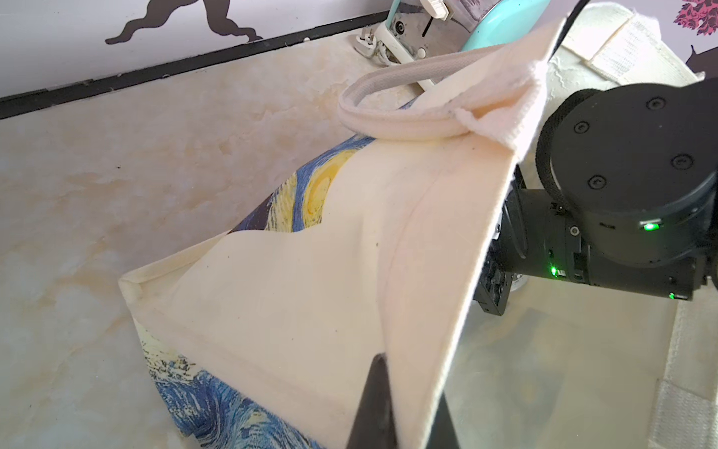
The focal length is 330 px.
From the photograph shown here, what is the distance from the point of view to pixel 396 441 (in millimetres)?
72

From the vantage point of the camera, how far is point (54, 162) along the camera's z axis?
1.198 ft

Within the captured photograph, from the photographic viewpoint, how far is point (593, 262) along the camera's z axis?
0.183 meters

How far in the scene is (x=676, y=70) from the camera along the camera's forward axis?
189mm

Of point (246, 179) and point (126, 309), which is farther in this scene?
point (246, 179)

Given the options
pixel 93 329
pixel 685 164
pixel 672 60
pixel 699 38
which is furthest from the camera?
pixel 699 38

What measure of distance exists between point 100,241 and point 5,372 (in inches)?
4.18

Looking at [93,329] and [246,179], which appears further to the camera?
[246,179]

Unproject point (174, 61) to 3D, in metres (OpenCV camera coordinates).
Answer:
(-0.251, -0.212, 0.466)

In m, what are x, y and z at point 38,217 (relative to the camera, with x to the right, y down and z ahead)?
(-0.295, -0.009, 0.345)

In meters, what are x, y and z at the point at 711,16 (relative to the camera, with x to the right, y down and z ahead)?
(0.612, -0.337, 0.480)

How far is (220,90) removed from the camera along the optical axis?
45.0 centimetres

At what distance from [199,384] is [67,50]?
365mm

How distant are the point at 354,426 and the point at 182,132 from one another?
0.424 m

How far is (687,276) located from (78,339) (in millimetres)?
438

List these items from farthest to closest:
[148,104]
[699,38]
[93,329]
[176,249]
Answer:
[699,38]
[148,104]
[176,249]
[93,329]

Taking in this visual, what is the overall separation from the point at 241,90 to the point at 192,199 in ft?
0.529

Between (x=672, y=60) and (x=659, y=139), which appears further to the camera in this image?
(x=672, y=60)

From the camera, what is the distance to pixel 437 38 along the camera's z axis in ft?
1.610

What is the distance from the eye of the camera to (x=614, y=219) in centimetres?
12.1

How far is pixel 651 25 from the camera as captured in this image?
7.22 inches

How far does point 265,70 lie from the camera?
48.3cm

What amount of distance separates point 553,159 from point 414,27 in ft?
1.495
